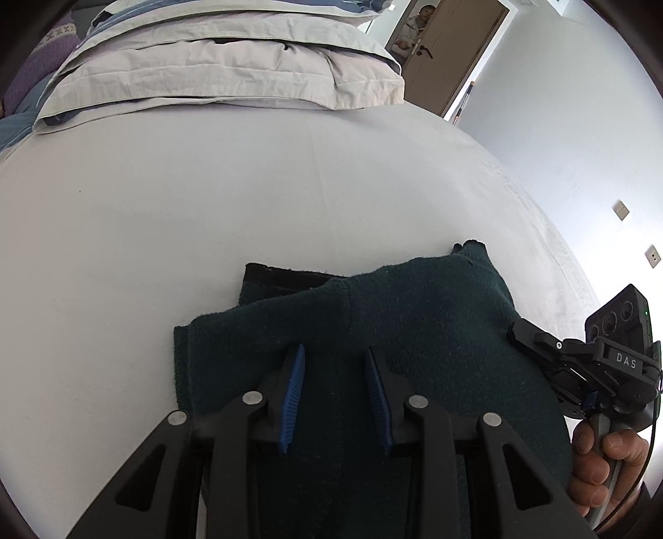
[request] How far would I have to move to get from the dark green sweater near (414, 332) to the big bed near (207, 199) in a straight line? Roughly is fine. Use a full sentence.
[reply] The distance separating the dark green sweater near (414, 332) and the big bed near (207, 199) is roughly 7 in.
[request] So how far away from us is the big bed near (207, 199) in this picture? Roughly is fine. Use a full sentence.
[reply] From the lens, the big bed near (207, 199) is about 6 in away.
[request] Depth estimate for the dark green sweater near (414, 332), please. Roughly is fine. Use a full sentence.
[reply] The dark green sweater near (414, 332) lies at roughly 5 in from the camera.
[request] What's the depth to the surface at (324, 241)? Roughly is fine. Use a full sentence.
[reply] Relative to the camera, the surface at (324, 241) sits at a depth of 7 in.
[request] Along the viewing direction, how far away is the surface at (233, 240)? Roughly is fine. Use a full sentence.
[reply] The distance from the camera to the surface at (233, 240) is 6 in.
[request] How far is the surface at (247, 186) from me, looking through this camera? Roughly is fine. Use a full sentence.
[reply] The picture puts the surface at (247, 186) at a depth of 7 in.
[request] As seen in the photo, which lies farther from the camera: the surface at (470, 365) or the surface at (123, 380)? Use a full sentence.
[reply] Of the surface at (470, 365) and the surface at (123, 380), the one sitting further away is the surface at (470, 365).
